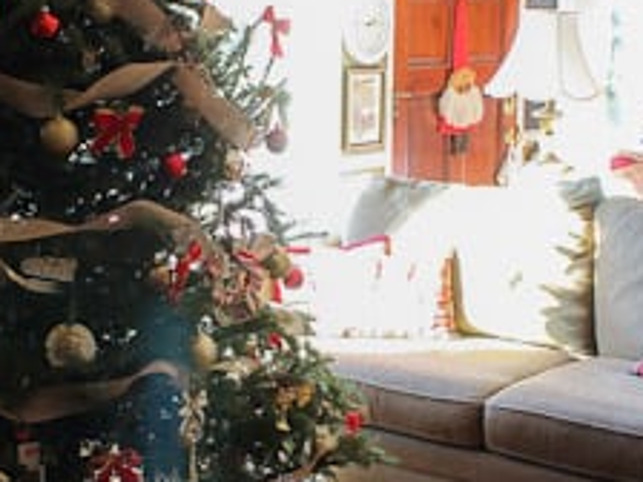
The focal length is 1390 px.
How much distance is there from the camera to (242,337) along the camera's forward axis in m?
2.85

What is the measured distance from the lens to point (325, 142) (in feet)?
16.7

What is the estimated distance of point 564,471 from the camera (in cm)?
334

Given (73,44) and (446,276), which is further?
(446,276)

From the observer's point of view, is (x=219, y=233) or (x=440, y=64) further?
(x=440, y=64)

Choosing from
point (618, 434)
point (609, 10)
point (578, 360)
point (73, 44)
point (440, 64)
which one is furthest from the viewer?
point (609, 10)

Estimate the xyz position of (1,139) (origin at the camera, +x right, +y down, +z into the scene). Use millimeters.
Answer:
(-600, -191, 2591)

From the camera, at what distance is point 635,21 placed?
720 cm

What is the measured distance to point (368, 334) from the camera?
391 centimetres

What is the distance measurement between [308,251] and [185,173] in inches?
50.3

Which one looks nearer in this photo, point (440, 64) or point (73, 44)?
point (73, 44)

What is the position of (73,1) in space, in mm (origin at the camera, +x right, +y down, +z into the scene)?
(-460, -443, 2570)

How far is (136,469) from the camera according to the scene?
2.66 metres

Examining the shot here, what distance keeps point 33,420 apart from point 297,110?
256 cm

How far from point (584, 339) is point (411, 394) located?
62 centimetres

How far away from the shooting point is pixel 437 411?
11.6 feet

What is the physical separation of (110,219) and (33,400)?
37 centimetres

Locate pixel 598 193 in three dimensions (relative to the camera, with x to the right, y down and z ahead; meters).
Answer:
(0.78, -0.13, 3.99)

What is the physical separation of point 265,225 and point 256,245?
0.08 meters

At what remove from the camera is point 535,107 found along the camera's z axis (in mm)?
6285

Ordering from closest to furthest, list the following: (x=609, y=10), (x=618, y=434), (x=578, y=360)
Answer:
1. (x=618, y=434)
2. (x=578, y=360)
3. (x=609, y=10)

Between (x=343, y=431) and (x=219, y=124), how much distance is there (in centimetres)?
71

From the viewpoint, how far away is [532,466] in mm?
3398
